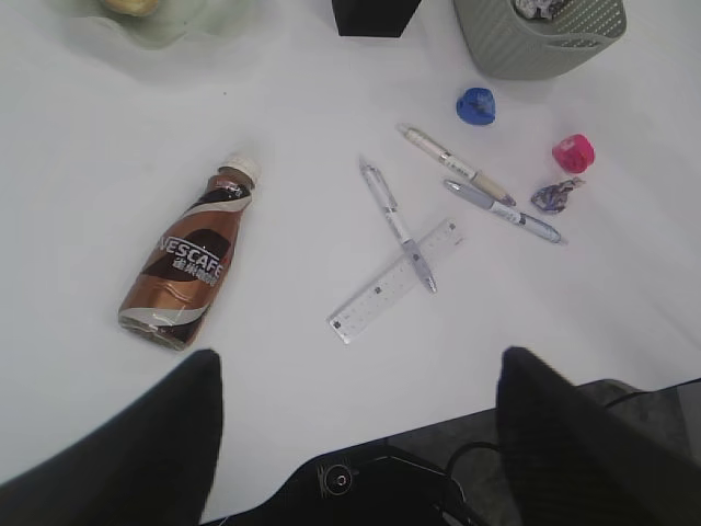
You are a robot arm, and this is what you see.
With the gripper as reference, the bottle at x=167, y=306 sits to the left.
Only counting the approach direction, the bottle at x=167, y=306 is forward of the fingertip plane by 24 cm.
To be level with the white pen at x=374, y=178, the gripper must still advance 41 cm.
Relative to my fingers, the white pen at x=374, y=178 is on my right.
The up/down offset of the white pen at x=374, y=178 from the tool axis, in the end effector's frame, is 5 cm down.
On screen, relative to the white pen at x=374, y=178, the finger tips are lower.
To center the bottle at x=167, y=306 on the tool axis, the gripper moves 13 cm left and 10 cm down.
